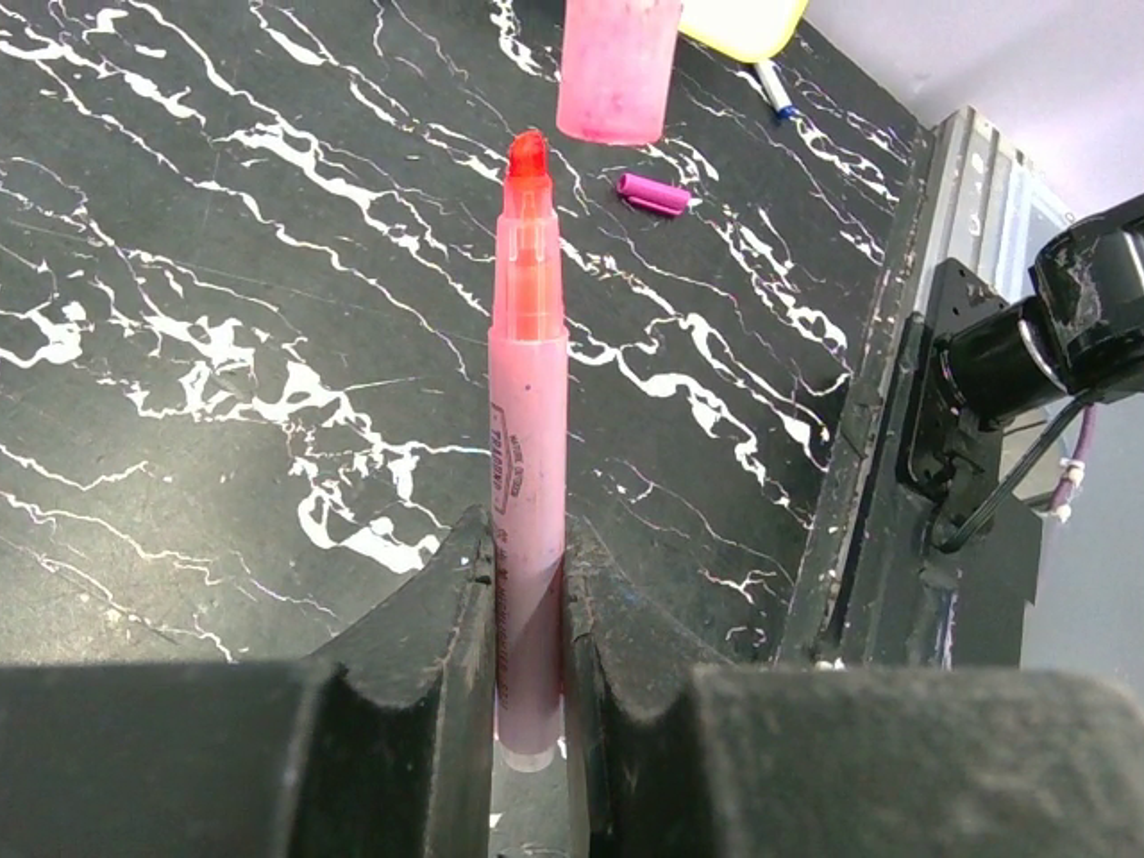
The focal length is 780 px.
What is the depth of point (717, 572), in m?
0.357
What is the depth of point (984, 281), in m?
0.546
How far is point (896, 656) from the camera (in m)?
0.390
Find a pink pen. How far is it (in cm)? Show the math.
Location: (529, 412)
Edges: (490, 450), (567, 450)
Size in the image = 567 − 490 = 77 px
Real size ≈ 1.1 cm
Distance from the camera = focal length × real size / size in the image = 780 × 1.1 / 77 = 11.1 cm
